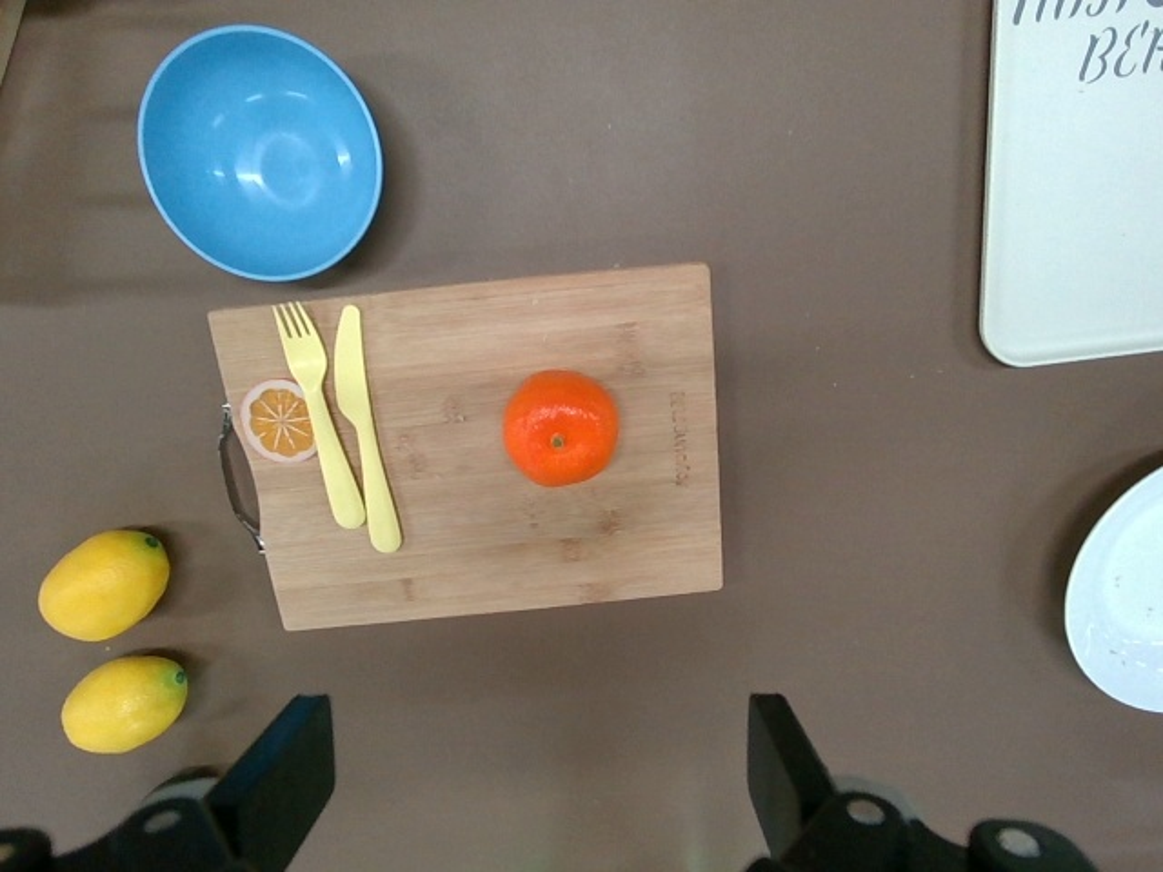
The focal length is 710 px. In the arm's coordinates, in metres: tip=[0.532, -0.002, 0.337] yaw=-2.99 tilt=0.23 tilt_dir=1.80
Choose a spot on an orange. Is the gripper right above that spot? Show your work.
Orange: at (558, 416)
Spot straight below the gripper: (560, 407)
Offset right in the picture: about -0.001 m
Offset up in the picture: about -0.005 m
Picture right, in the arm's axes = (cos(yaw), sin(yaw)) = (cos(-2.99), sin(-2.99)) = (-0.989, -0.151)
Picture up, in the arm's axes = (-sin(yaw), cos(yaw)) = (0.151, -0.989)
Move = offset right * picture right + offset up * picture up = -0.001 * (-0.989, -0.151) + (-0.005) * (0.151, -0.989) = (0.000, 0.005) m
Target = tip + move = (0.532, -0.002) + (0.000, 0.005) = (0.532, 0.003) m
Length of the move = sqrt(0.000^2 + 0.005^2) = 0.005 m
Lined up (within 0.02 m)? 0.005 < 0.02, so yes
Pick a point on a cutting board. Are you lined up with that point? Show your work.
Cutting board: at (495, 540)
Spot straight below the gripper: (560, 407)
Offset right in the picture: about -0.051 m
Offset up in the picture: about -0.112 m
Picture right, in the arm's axes = (cos(yaw), sin(yaw)) = (cos(-2.99), sin(-2.99)) = (-0.989, -0.151)
Picture up, in the arm's axes = (-sin(yaw), cos(yaw)) = (0.151, -0.989)
Move = offset right * picture right + offset up * picture up = -0.051 * (-0.989, -0.151) + (-0.112) * (0.151, -0.989) = (0.034, 0.118) m
Target = tip + move = (0.532, -0.002) + (0.034, 0.118) = (0.566, 0.116) m
Length of the move = sqrt(0.034^2 + 0.118^2) = 0.123 m
Lined up (within 0.02 m)? 0.123 >= 0.02, so no
